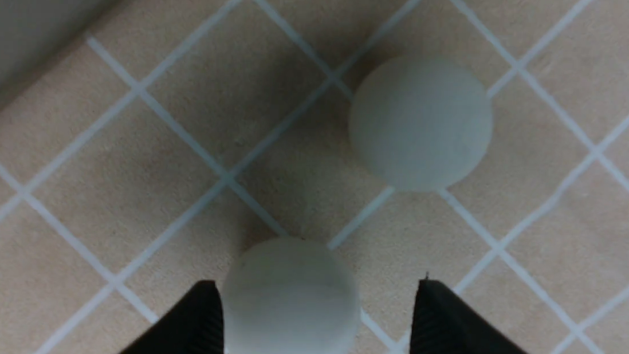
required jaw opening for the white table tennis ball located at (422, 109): 0.039 metres.
